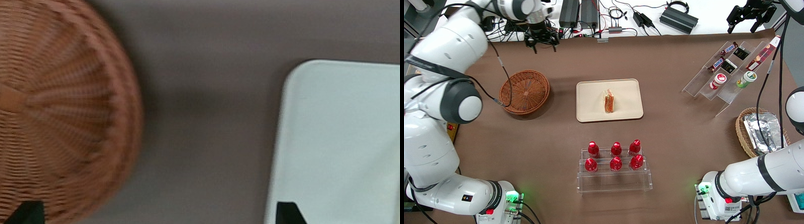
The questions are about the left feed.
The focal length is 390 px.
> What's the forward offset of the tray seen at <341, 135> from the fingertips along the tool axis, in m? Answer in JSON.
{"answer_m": 0.281}
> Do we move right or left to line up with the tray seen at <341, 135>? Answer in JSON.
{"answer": "right"}
